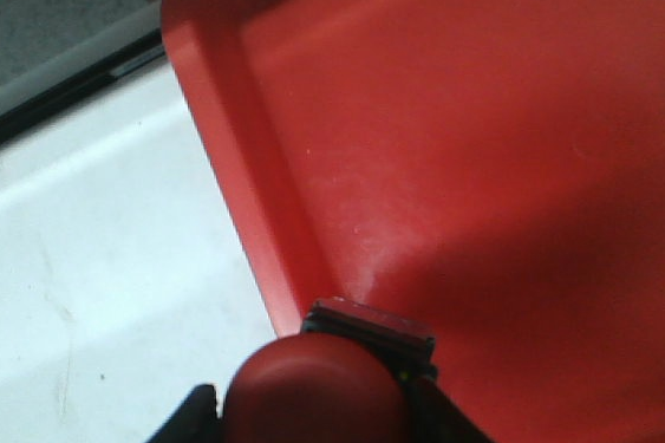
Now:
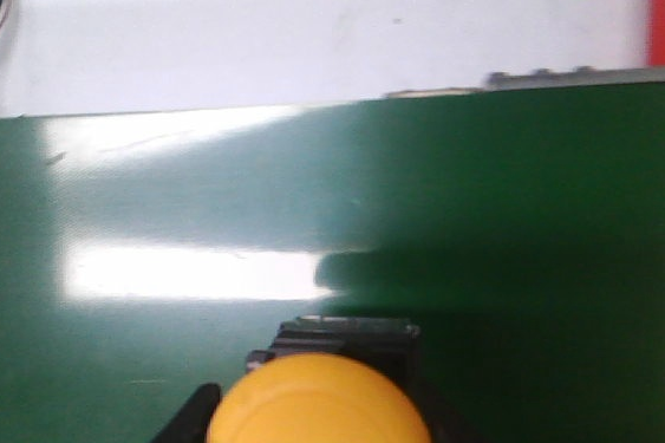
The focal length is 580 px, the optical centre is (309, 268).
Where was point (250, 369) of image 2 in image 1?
moved
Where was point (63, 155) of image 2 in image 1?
out of view
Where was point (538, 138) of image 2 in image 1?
out of view
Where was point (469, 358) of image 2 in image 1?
out of view
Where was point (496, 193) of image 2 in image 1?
out of view
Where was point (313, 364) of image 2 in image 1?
moved
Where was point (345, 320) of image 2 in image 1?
moved
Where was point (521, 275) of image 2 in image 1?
out of view
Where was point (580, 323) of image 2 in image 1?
out of view
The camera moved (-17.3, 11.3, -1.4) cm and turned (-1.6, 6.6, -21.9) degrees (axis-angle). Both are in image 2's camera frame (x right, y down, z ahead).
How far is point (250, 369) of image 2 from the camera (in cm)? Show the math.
Match in image 1: it moved, so can't triangulate
Depth by eye ~ 11.1 cm
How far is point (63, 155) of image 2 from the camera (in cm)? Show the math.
Match in image 1: out of view, so can't triangulate
Depth by eye ~ 21.1 cm
